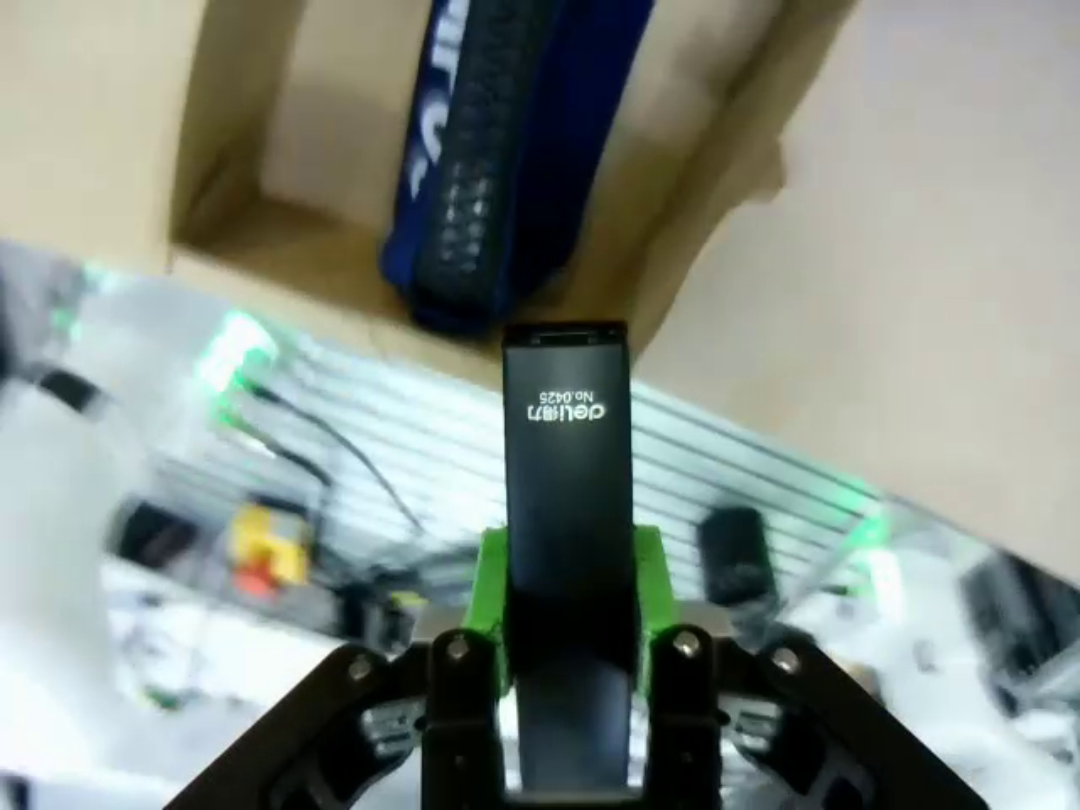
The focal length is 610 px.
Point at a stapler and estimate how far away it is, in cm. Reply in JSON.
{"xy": [571, 505], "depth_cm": 13.4}
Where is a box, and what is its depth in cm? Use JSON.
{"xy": [230, 152], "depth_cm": 21.2}
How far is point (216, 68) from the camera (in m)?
0.17
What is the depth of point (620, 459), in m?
0.14
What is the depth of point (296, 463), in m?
0.57
